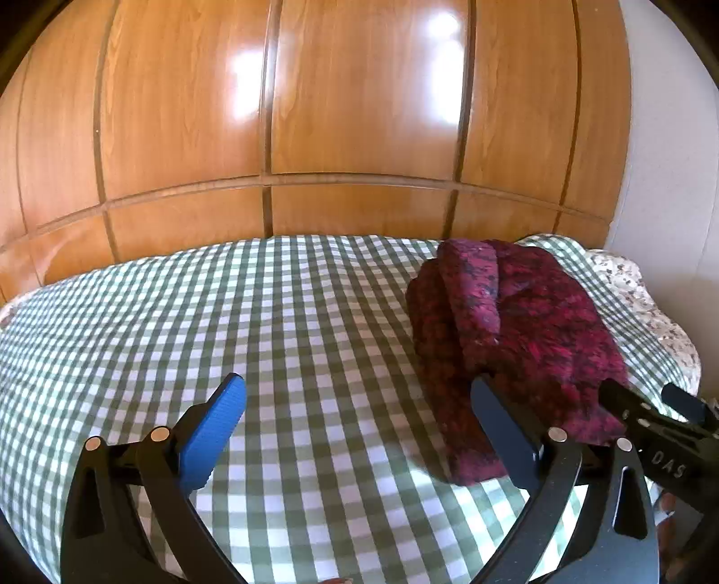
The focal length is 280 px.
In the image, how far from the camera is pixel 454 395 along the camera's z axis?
0.600 feet

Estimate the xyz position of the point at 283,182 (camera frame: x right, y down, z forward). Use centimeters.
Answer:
(-13.0, -20.6, 45.6)

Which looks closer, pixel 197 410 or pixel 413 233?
pixel 197 410

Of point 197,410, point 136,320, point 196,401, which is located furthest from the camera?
point 136,320

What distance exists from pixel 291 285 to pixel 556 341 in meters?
0.331

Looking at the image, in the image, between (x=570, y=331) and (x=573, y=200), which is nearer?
(x=570, y=331)

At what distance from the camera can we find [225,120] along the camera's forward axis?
0.359m

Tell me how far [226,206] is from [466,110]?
1.641ft

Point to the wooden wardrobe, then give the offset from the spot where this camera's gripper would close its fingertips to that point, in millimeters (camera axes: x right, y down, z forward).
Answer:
(360,134), offset (7, -323, 301)

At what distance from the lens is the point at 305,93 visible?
0.365 m

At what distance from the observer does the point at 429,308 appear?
26.1cm

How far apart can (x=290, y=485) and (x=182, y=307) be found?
280 millimetres

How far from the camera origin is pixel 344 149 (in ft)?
1.463

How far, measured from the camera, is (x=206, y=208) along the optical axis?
439 millimetres

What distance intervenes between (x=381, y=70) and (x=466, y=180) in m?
0.296

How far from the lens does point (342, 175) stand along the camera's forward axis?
1.565 ft

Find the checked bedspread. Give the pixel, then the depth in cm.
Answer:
(269, 323), 32.0 cm

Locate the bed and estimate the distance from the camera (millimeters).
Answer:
[224,323], 314 millimeters

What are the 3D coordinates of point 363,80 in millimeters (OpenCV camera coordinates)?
(13, -369, 367)

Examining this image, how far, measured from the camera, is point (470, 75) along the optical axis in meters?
0.376
